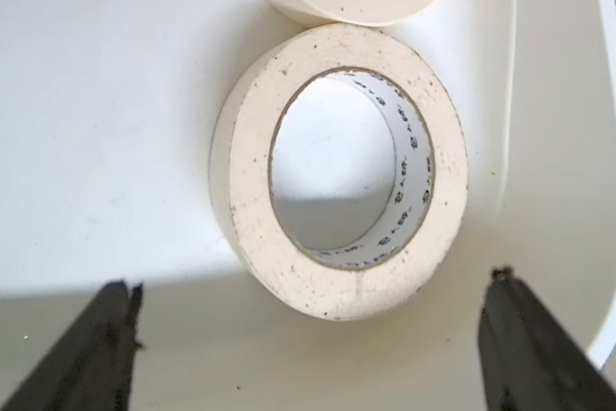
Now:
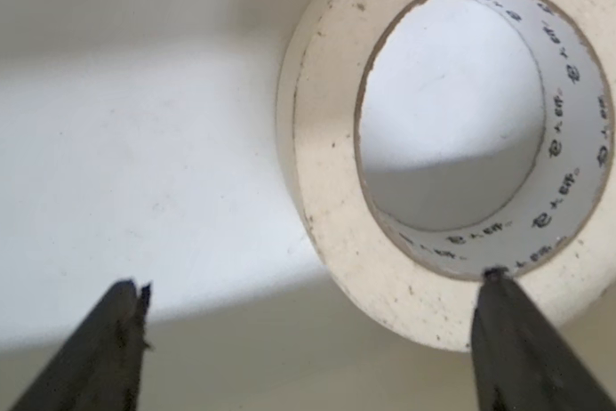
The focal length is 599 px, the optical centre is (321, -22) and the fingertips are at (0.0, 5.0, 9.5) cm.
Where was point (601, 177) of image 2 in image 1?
[423, 211]
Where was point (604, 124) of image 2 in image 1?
[428, 176]
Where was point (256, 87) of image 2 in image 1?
[200, 126]
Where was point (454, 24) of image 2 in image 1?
[340, 102]
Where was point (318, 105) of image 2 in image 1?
[248, 131]
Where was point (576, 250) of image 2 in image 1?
[402, 257]
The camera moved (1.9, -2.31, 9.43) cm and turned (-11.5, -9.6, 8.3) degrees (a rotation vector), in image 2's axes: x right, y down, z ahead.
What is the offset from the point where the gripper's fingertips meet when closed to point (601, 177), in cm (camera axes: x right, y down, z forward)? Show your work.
Match in image 1: (423, 211)
Lens distortion: small, but non-square pixels can throw off triangulation
Depth ≈ 17.9 cm
Right of the camera ≈ 8.4 cm
Down from the camera ≈ 5.6 cm
Offset = (right, down, depth) - fingertips = (8.4, 5.6, 17.9) - (0.0, 5.0, 9.5) = (8.4, 0.6, 8.4) cm
Between the fingers? no
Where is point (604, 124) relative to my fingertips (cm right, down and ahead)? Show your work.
Match in image 1: (428, 176)
Lens distortion: small, but non-square pixels can throw off triangulation
Depth ≈ 18.2 cm
Right of the camera ≈ 8.6 cm
Down from the camera ≈ 4.2 cm
Offset = (right, down, depth) - fingertips = (8.6, 4.2, 18.2) - (0.0, 5.0, 9.5) = (8.6, -0.8, 8.7) cm
Between the fingers? no
